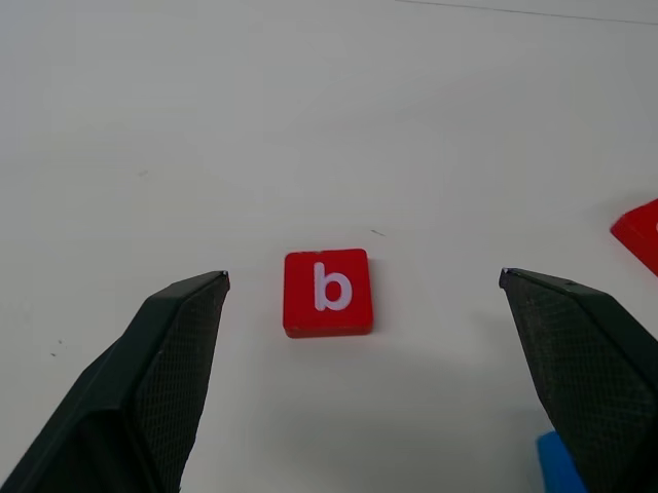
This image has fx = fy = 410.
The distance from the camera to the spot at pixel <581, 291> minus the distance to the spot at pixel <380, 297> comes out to -7.8 cm.
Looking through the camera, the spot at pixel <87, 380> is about 6.0 cm away.
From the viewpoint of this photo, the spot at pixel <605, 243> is 16.6 cm away.
